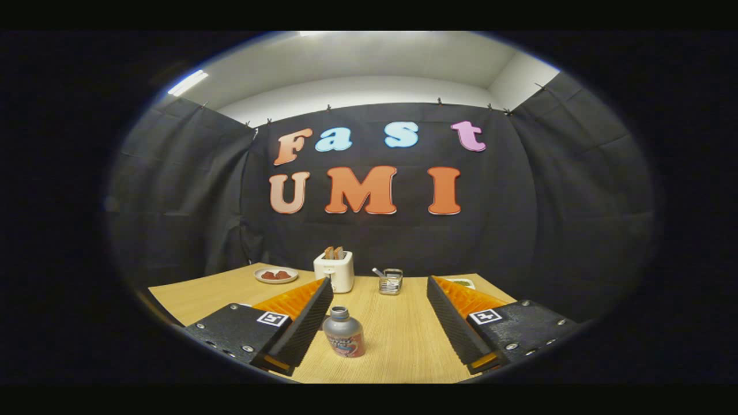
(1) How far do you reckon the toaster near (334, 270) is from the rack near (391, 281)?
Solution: 202 mm
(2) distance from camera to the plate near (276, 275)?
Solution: 740 mm
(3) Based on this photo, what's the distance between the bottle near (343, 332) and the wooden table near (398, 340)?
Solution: 188 mm
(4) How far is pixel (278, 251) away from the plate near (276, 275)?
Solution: 299 mm
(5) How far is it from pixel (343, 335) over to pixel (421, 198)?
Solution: 769 mm
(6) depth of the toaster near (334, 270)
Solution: 610 mm
